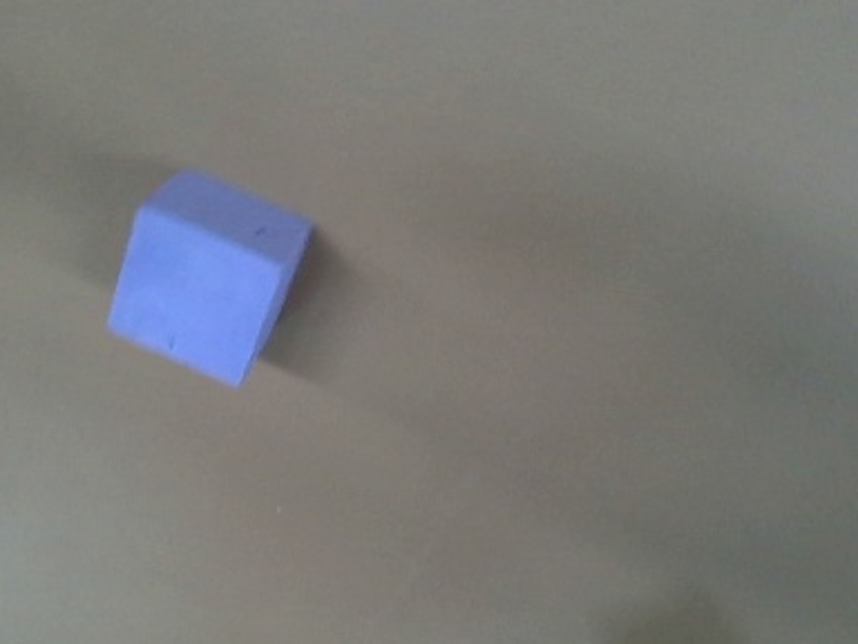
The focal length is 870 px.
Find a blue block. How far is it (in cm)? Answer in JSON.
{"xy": [215, 249], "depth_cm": 34.4}
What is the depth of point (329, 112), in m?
0.369
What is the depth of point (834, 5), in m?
0.321
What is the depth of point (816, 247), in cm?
36.5
